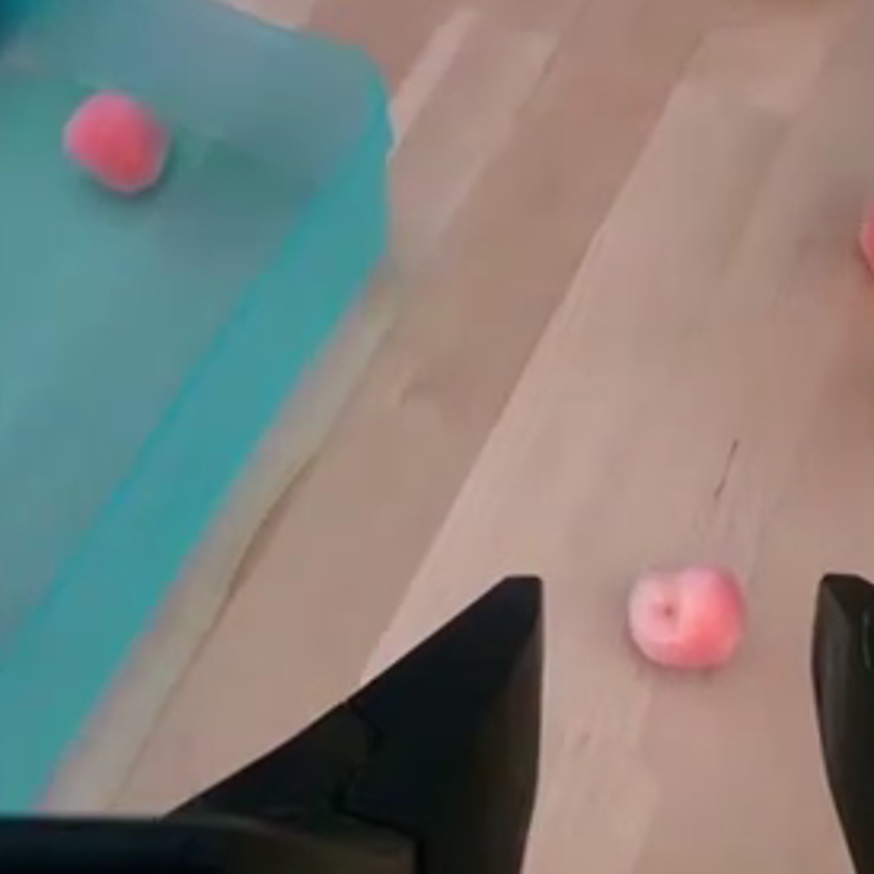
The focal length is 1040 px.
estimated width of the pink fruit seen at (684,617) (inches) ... 1.3
